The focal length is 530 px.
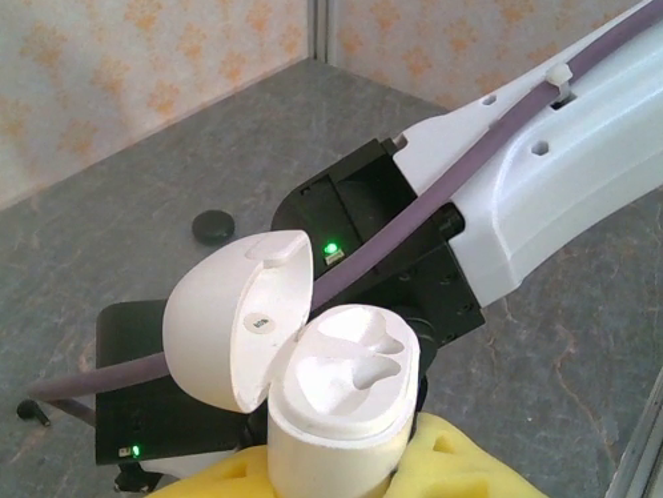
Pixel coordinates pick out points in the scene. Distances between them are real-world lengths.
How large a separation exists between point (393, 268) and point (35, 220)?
0.593 meters

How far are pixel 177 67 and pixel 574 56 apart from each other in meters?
0.699

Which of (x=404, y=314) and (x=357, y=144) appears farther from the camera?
(x=357, y=144)

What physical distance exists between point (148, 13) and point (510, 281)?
2.246 feet

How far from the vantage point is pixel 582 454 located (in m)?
0.434

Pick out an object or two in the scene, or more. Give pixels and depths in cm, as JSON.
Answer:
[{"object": "charging case", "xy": [336, 406], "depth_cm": 7.1}]

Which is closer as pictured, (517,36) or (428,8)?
(517,36)

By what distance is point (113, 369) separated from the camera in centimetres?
18.5

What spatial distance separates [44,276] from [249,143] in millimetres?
334

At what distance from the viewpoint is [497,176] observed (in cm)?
17.9

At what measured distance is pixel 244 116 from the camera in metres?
0.820

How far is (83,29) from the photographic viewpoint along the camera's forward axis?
25.46 inches

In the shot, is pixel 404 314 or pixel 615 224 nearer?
pixel 404 314

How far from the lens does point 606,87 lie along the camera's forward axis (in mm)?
179

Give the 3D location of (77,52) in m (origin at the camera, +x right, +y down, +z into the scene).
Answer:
(-0.316, -0.245, 0.651)

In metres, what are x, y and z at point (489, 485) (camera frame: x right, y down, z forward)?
(0.021, 0.031, 0.067)

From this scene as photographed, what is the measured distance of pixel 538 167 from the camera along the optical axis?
0.176 meters

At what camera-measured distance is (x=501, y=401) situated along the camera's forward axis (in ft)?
1.538
